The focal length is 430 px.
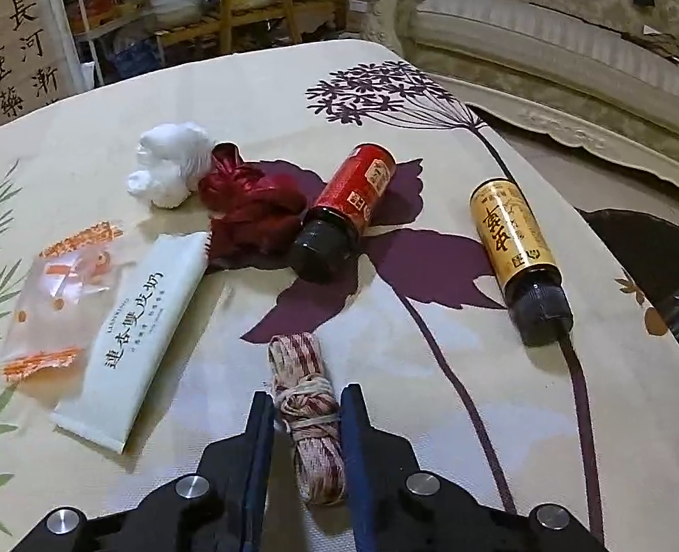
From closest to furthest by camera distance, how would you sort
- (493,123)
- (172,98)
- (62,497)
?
(62,497)
(172,98)
(493,123)

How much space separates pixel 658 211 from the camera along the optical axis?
123.7 cm

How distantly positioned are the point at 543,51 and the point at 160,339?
1494 millimetres

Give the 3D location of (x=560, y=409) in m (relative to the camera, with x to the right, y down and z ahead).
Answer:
(0.075, 0.044, 0.126)

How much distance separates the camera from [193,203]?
0.654 feet

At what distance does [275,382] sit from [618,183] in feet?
5.414

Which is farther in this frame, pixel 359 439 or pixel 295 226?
pixel 295 226

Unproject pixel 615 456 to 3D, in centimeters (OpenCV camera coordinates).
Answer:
(9.4, 5.8, 11.3)

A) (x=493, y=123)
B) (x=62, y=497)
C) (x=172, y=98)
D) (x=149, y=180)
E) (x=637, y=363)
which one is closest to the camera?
(x=62, y=497)

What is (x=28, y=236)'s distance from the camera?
0.623 ft

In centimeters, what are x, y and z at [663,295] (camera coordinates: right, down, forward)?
(32.4, 1.4, 33.6)

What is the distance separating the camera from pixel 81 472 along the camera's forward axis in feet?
0.359

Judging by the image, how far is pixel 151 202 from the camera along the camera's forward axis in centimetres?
20.2

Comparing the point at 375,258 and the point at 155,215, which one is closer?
the point at 375,258

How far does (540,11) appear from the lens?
125.5 cm

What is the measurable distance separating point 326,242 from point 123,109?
0.802 ft

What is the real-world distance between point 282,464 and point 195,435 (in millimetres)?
29

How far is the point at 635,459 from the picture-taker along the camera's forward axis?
111mm

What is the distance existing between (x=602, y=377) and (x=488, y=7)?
1534mm

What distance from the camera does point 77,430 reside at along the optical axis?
0.116 meters

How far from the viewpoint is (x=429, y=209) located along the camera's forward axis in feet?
0.642

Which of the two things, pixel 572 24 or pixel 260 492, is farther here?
pixel 572 24
